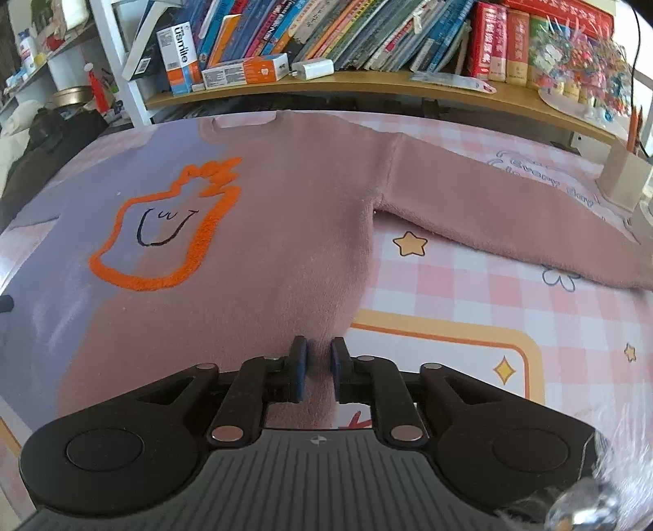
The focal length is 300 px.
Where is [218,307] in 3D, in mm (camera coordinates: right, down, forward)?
(-62, 22, 187)

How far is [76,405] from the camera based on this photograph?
0.131 m

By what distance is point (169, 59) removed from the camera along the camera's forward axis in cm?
41.1

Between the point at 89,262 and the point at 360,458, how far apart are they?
0.302m

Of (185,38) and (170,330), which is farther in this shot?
(185,38)

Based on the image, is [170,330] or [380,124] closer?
[170,330]

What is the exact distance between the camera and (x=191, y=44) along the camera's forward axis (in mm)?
419

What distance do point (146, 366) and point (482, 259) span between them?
23.2cm

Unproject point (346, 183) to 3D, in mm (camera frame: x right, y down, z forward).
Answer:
(26, -77, 256)

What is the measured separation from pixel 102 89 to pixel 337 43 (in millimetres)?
550

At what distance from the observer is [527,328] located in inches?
6.30

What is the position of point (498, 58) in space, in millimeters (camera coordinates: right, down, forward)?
(292, -341, 331)

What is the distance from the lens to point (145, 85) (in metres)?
0.483

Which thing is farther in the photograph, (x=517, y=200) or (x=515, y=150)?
(x=515, y=150)

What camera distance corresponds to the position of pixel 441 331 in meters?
0.170

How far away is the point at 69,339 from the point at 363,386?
8.43 inches

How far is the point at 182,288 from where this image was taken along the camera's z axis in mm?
204

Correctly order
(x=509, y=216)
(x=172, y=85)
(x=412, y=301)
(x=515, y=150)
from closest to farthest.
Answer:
1. (x=412, y=301)
2. (x=509, y=216)
3. (x=515, y=150)
4. (x=172, y=85)

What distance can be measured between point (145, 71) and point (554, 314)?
2.343 feet

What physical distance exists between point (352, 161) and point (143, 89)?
0.527 metres

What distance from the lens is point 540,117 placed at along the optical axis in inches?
11.80

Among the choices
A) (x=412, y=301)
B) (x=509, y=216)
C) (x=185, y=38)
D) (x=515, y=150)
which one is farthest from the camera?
(x=185, y=38)

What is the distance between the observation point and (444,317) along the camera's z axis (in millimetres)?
175
